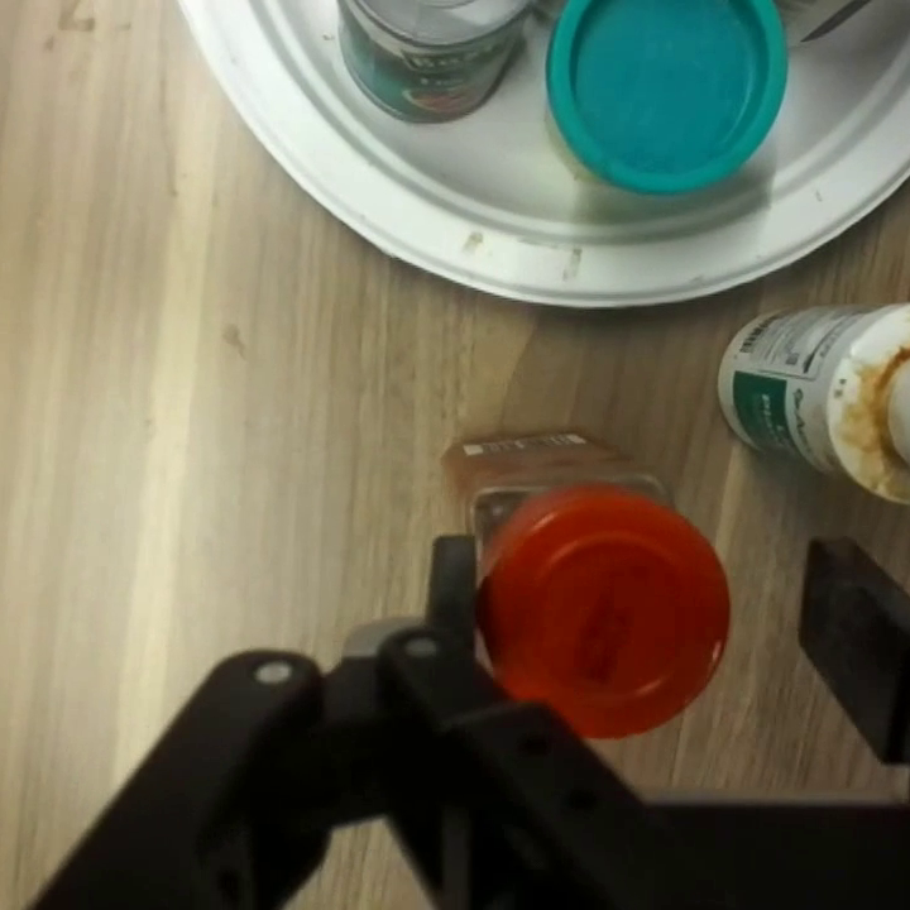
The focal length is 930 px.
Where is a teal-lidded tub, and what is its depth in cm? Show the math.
Position in the image: (667, 87)
Endpoints: (547, 97), (782, 97)
Size in pixels = 782 - 547 = 235 px
Actual size: about 5.0 cm
Distance = focal length * actual size / size in pixels = 930 * 5.0 / 235 = 19.8 cm
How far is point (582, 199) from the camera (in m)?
0.24
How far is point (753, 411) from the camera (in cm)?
23.1
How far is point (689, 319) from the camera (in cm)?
25.8
